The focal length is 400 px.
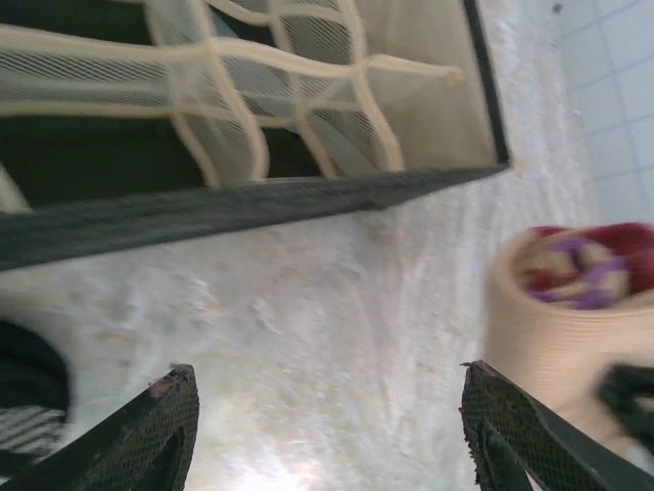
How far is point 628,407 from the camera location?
14.0cm

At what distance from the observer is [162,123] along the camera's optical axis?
215 millimetres

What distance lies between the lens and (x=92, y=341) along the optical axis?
19.5 cm

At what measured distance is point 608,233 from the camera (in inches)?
5.48

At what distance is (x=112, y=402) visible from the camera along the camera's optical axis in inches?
7.71

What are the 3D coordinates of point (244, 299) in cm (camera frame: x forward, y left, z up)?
(24.0, 4.8, -3.1)

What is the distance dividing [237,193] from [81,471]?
9.4 cm

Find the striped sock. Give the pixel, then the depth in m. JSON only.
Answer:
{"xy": [26, 409], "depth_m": 0.167}

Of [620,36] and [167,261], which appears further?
[620,36]

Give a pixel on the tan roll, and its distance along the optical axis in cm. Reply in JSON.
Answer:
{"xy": [572, 307], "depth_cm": 11.7}

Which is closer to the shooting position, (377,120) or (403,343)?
(377,120)

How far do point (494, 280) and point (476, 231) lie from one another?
25.3 cm

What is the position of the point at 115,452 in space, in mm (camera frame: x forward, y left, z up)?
(60, 32, -31)

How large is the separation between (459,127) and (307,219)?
11.1 centimetres

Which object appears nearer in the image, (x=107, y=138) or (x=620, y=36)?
(x=107, y=138)

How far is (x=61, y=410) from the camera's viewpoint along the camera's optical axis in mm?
172

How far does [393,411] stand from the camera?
290 mm

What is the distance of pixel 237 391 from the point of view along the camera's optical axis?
230 millimetres

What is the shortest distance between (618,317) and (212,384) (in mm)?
192
